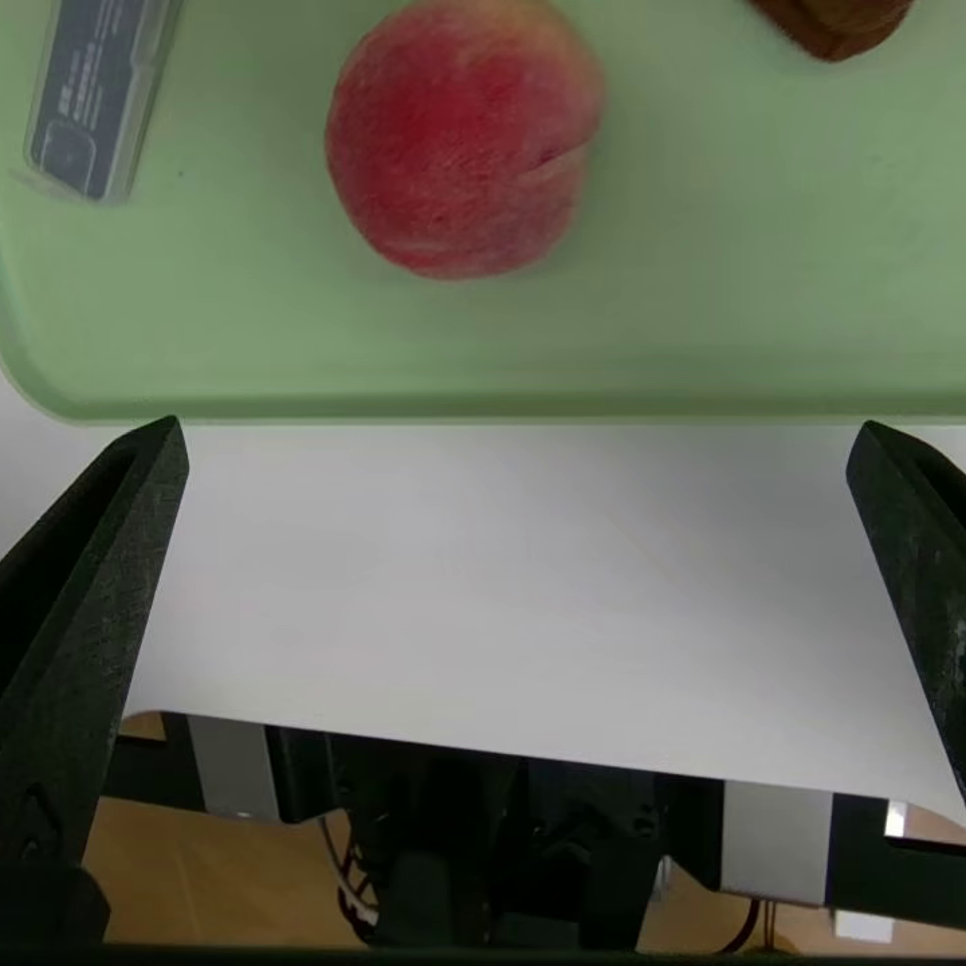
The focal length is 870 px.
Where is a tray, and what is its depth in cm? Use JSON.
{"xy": [888, 232], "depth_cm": 23.9}
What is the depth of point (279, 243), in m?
0.295
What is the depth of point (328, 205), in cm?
28.5
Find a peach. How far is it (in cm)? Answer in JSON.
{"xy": [470, 82], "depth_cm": 19.5}
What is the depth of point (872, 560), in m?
0.274
